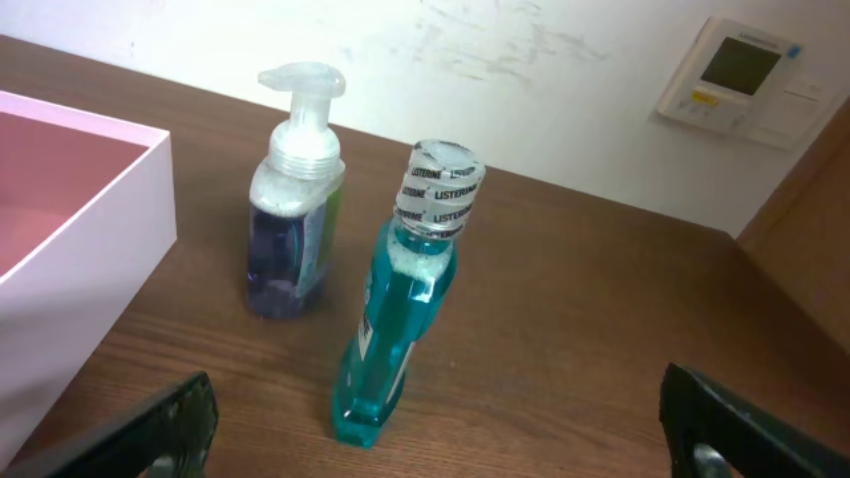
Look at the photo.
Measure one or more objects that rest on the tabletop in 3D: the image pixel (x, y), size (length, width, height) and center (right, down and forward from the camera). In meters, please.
teal mouthwash bottle: [413, 266], [0.039, 0.037, 0.175], [-0.017, 0.042, 0.214] m

